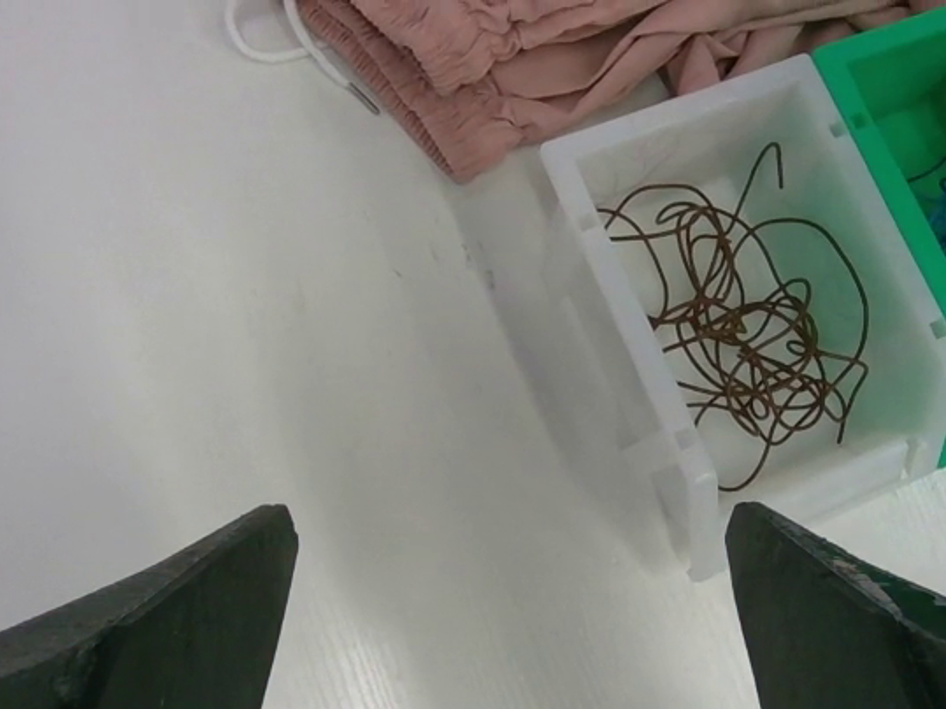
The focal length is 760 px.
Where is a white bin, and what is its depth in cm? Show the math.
Location: (690, 141)
Edges: (642, 112), (832, 513)
Apparent span = sqrt((832 - 642)**2 + (513 - 112)**2) = 444 px
Actual span ~ 18.1 cm
Depth = focal length * actual span / apparent span = 760 * 18.1 / 444 = 31.0 cm
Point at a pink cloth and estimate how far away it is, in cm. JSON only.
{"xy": [488, 71], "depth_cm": 33.0}
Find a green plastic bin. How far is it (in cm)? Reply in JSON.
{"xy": [932, 74], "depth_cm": 36.1}
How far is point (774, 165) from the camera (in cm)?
33.1
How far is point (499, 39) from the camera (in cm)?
31.7
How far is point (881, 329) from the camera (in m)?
0.310
